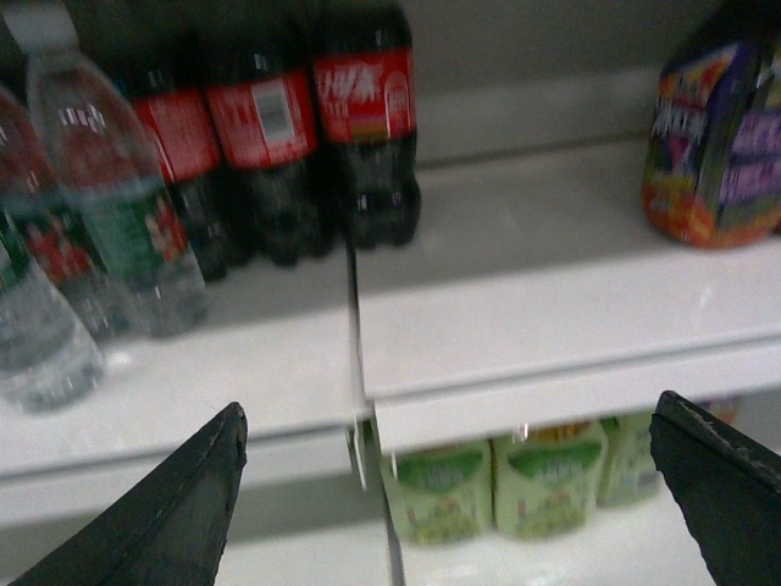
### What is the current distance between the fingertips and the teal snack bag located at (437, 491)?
Around 361 millimeters to the teal snack bag located at (437, 491).

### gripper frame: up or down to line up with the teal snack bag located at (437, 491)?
In gripper coordinates, the vertical direction toward the teal snack bag located at (437, 491) is down.

